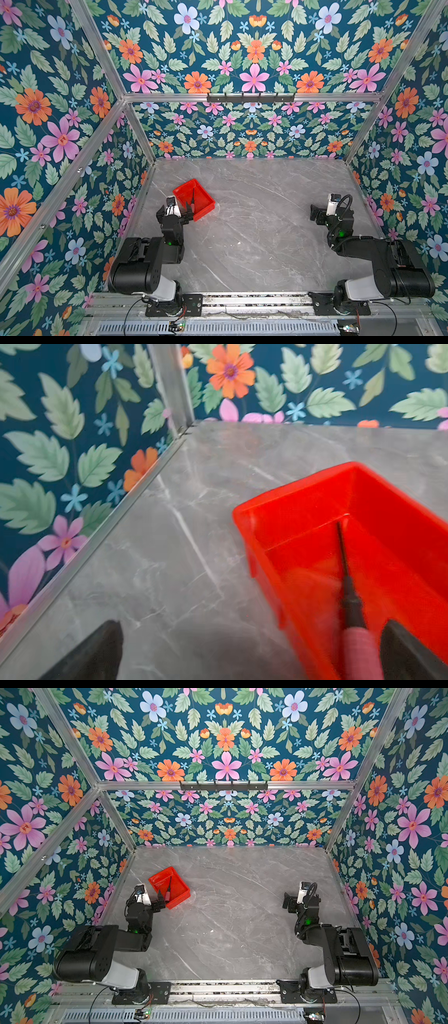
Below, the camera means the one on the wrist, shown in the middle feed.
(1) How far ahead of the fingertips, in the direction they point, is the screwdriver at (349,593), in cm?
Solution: 7.9 cm
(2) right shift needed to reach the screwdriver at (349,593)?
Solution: yes
